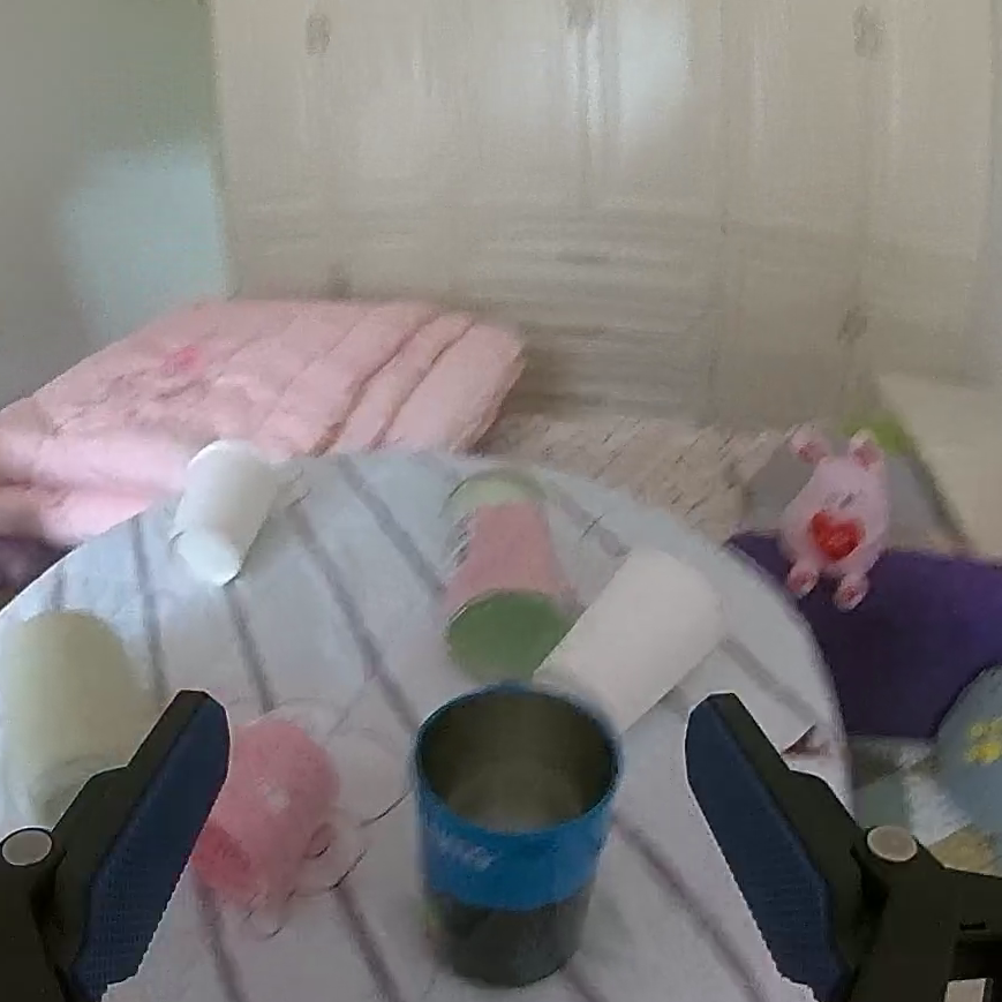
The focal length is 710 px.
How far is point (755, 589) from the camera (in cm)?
44.2
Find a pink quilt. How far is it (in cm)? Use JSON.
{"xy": [284, 375], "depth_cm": 131.7}
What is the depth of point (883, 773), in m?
0.65
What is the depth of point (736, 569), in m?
0.46
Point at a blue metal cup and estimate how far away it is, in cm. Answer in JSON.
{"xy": [514, 766], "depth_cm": 23.3}
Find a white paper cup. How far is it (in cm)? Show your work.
Position in the image: (649, 631)
Opposite edges: (589, 605), (682, 679)
Span in pixels = √((682 − 589)² + (679 − 605)²) = 119 px
True span ≈ 6.0 cm
Depth = focal length × true span ÷ span in pixels = 710 × 6.0 ÷ 119 = 35.8 cm
